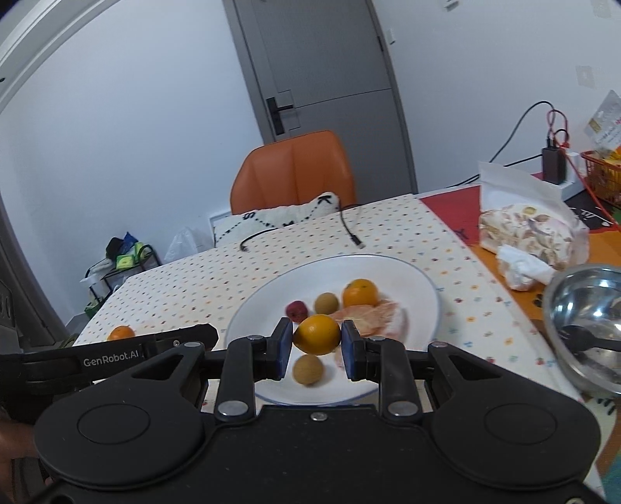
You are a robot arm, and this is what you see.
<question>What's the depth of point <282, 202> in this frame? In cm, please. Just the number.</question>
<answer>104.1</answer>
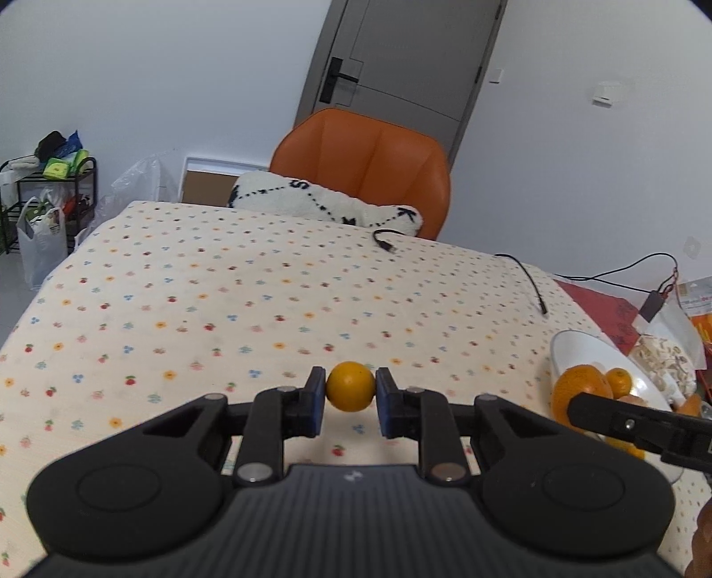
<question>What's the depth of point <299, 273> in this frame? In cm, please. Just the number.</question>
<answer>32.4</answer>
